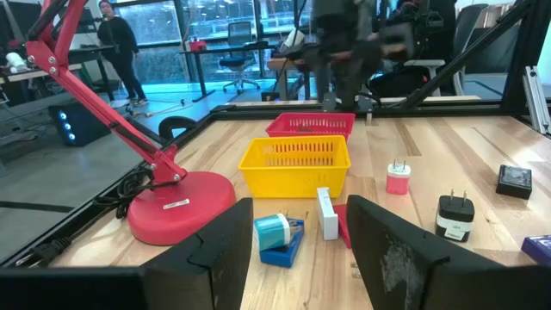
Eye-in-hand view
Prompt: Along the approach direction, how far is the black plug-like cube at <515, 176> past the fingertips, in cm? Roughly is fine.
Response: about 25 centimeters

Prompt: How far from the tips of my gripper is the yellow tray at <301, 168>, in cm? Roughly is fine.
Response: about 25 centimeters

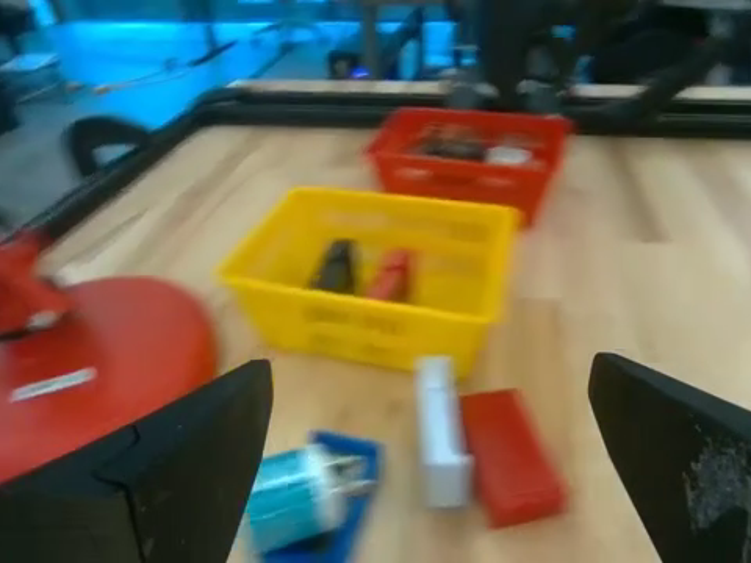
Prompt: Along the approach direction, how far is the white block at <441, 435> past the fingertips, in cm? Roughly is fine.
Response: about 8 centimeters

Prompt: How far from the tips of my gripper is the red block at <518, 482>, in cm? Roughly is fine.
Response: about 13 centimeters

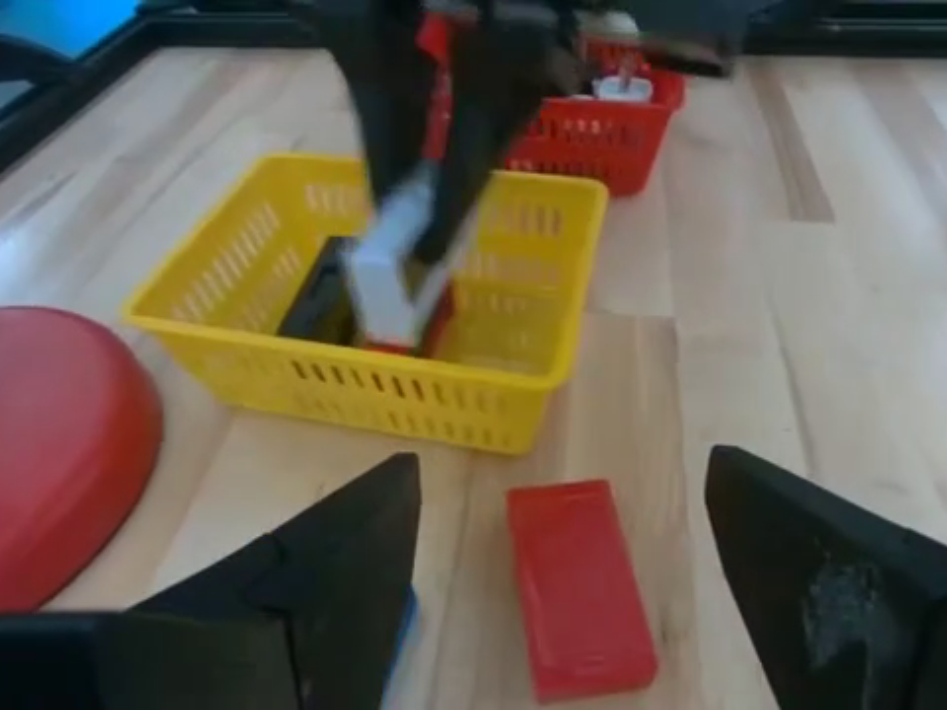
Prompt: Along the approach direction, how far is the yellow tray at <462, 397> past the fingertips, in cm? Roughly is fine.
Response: about 9 centimeters

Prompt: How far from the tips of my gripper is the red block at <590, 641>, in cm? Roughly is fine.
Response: about 9 centimeters

